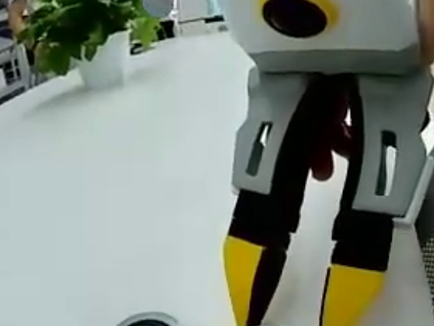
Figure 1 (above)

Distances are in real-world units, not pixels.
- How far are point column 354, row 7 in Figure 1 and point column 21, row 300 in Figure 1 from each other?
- 9.7 inches
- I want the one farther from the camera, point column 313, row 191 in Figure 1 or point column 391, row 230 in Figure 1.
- point column 313, row 191 in Figure 1
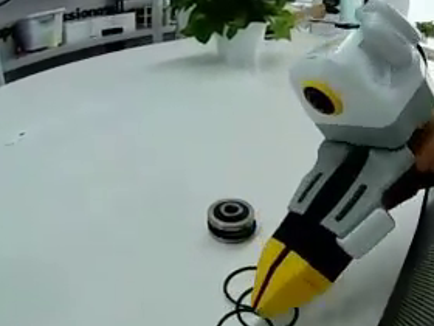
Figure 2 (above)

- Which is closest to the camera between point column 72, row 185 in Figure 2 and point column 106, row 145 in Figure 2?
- point column 72, row 185 in Figure 2
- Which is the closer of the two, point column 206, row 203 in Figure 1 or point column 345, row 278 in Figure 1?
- point column 345, row 278 in Figure 1
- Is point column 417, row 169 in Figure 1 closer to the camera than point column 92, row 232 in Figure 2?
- yes
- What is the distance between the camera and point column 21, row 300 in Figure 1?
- 7.3 inches
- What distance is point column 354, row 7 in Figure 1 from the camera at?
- 3.5 inches
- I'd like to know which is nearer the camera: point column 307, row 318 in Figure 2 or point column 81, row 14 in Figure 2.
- point column 307, row 318 in Figure 2
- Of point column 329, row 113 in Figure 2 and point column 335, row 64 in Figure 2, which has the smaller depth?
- point column 335, row 64 in Figure 2
